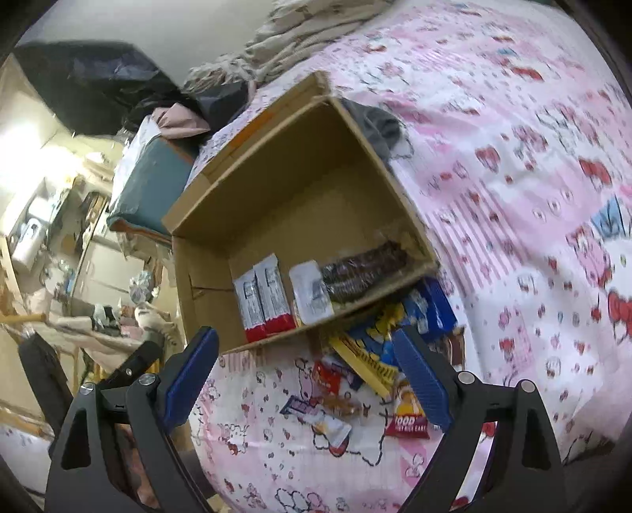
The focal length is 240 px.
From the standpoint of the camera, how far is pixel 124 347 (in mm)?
1174

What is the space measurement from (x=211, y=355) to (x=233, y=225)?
275 mm

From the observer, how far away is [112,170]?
2.208 meters

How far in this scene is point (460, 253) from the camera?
201mm

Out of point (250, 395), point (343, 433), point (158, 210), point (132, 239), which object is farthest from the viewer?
point (132, 239)

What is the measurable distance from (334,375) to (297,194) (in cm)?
23.3

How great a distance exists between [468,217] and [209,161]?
0.435 m

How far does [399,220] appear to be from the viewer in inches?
9.62

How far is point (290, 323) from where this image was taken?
0.294 metres

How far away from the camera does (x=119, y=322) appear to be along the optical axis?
176.0cm

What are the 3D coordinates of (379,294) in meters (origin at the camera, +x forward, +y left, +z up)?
(0.155, -0.048, -0.021)

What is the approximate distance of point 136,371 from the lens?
142mm

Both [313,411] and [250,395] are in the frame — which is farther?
[250,395]

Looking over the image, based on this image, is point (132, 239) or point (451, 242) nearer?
point (451, 242)

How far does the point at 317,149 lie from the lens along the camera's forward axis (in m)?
0.257

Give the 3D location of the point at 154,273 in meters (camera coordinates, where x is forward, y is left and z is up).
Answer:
(2.160, 1.560, -0.113)

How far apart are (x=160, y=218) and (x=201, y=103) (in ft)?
1.638

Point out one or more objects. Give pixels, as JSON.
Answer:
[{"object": "box", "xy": [410, 221]}, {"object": "bed cover", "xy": [553, 165]}]
